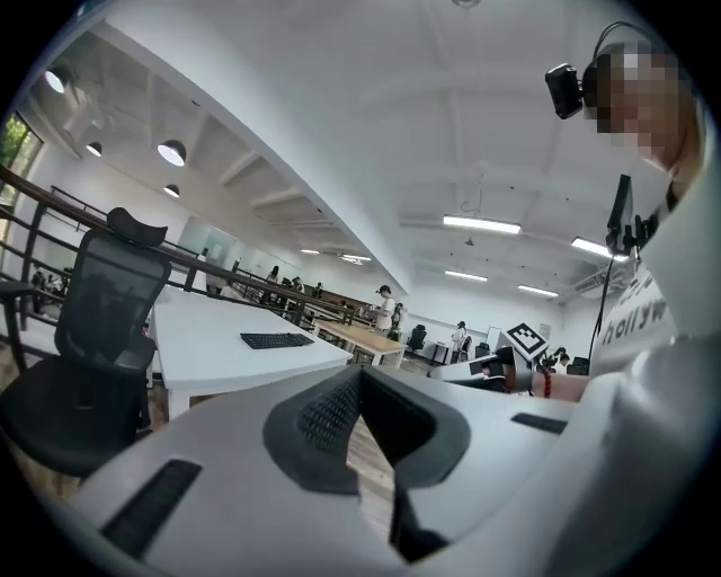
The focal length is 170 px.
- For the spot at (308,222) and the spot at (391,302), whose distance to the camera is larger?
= spot at (308,222)
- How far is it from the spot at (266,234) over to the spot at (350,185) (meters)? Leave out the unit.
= 5.58
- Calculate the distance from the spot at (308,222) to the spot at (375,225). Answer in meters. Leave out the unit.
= 3.59
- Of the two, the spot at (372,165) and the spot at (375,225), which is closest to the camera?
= spot at (372,165)
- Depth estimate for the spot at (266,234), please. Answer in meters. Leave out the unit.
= 6.34
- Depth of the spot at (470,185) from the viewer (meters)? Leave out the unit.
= 2.40
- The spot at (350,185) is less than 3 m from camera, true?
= Yes
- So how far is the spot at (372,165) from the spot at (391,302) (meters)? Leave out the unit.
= 2.45
